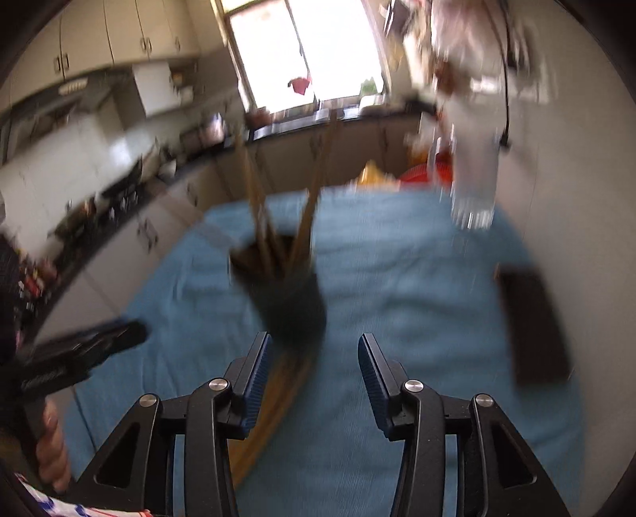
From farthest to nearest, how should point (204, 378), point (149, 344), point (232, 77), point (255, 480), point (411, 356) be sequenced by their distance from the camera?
1. point (232, 77)
2. point (149, 344)
3. point (204, 378)
4. point (411, 356)
5. point (255, 480)

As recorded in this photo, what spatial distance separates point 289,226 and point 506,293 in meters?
0.38

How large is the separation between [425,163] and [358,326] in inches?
42.22

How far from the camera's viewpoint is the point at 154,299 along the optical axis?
38.8cm

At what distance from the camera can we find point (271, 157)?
4.602 feet

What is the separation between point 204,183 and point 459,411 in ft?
5.50

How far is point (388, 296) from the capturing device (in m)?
0.28

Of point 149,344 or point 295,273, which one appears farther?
point 149,344

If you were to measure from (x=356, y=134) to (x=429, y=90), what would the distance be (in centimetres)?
53.9

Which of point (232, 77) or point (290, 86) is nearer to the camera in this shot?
point (290, 86)

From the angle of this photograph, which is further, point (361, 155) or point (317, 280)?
point (361, 155)

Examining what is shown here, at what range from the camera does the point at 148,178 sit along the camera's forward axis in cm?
141.0

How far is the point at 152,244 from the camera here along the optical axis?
104.3cm

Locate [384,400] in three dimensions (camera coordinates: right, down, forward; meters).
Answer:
(0.023, 0.041, 0.070)

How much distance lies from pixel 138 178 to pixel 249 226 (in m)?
1.17

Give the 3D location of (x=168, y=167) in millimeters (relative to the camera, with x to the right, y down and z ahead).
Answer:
(-950, -702, 1282)

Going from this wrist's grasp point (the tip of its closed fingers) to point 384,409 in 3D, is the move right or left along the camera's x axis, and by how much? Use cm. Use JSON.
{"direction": "right", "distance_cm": 2.2}

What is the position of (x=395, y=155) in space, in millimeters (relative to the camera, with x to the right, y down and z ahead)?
(470, -686, 1227)

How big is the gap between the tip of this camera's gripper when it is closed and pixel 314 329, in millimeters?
130

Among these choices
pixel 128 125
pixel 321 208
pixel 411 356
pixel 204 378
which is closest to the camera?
pixel 411 356

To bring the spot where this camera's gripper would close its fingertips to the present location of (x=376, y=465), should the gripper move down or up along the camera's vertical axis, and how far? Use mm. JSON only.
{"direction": "down", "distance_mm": 118}

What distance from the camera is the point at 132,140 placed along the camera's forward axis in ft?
4.08

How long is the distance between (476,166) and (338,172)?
47.58 inches

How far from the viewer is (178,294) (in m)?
0.38

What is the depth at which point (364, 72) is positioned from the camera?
135.8 centimetres

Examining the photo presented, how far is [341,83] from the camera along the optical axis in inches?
58.03

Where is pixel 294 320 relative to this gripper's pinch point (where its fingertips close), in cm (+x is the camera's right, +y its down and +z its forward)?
(-2.0, 0.8, 10.6)
